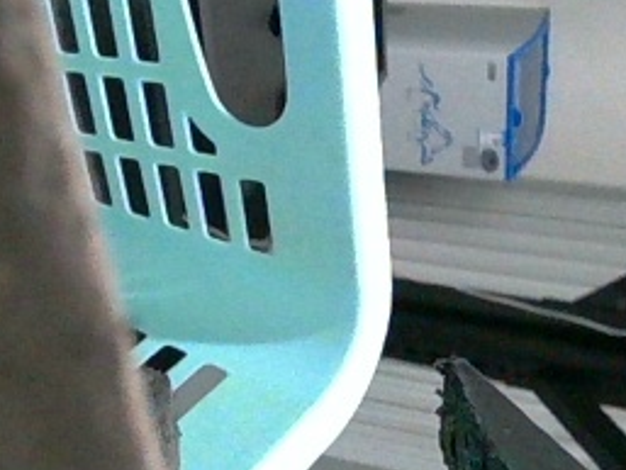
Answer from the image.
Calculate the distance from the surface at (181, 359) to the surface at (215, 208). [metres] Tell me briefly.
That's roughly 0.046 metres.
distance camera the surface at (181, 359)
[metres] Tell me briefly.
The surface at (181, 359) sits about 0.289 metres away.
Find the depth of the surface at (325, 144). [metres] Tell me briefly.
Somewhere near 0.246 metres.
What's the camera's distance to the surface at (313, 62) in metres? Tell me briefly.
Roughly 0.235 metres from the viewpoint.
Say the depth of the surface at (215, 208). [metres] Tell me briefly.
Maybe 0.281 metres.
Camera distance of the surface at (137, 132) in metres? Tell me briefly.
Close to 0.280 metres.
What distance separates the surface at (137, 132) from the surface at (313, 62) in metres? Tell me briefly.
The distance is about 0.069 metres.
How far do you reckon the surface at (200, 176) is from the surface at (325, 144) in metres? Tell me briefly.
I get 0.047 metres.
